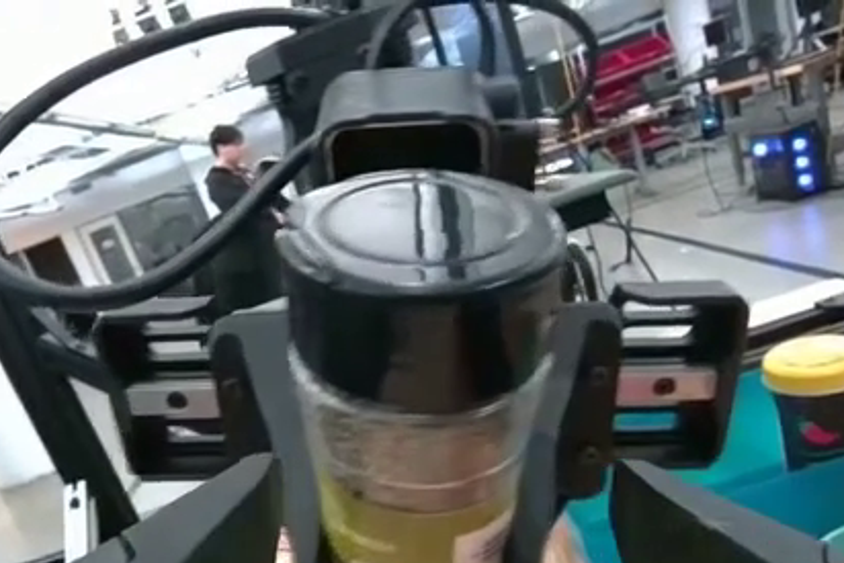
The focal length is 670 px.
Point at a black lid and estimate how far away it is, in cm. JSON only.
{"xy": [420, 248], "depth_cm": 9.6}
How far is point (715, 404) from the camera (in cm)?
19.1
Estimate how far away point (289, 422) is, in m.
0.155
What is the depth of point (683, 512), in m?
0.083
